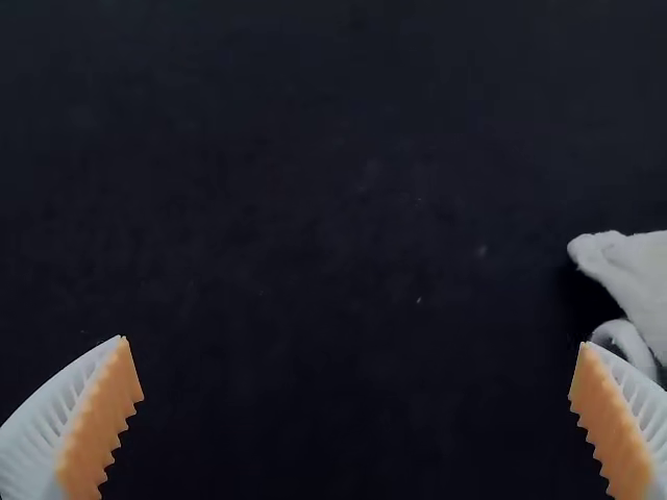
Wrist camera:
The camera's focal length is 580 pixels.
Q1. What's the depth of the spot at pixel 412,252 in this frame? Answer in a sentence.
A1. From the look of it, the spot at pixel 412,252 is 9.0 inches from the camera.

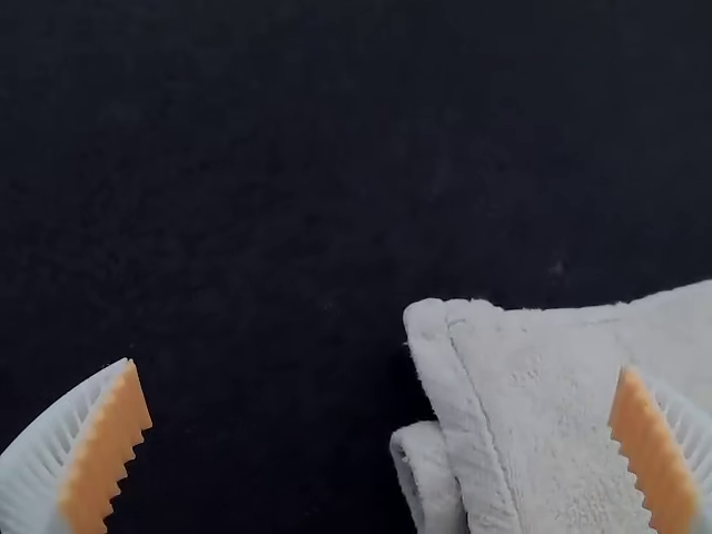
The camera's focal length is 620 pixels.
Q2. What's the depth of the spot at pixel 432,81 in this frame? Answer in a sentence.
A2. From the look of it, the spot at pixel 432,81 is 10.8 inches from the camera.

